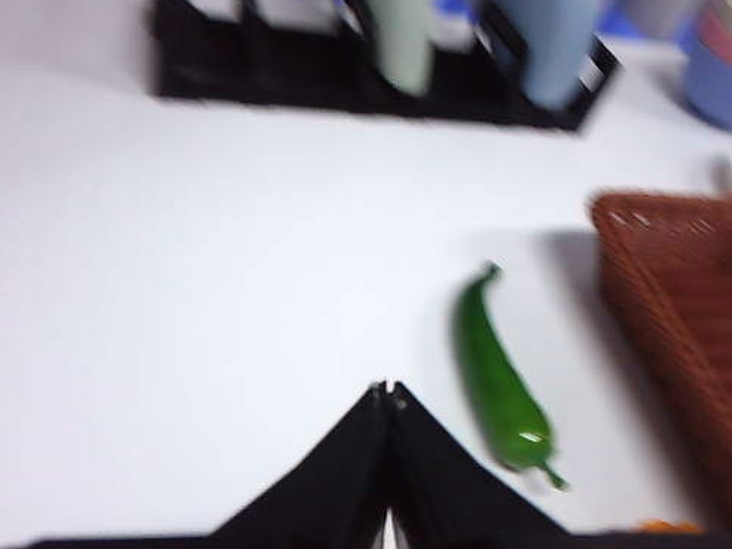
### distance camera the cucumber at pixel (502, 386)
36.9 cm

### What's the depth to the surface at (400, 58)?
53.8 cm

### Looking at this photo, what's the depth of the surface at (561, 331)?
45.9 cm

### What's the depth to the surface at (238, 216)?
45.8 cm

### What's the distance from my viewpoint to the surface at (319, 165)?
52.1 cm

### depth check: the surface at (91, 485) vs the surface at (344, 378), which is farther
the surface at (344, 378)

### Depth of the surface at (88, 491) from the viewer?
30.7 cm

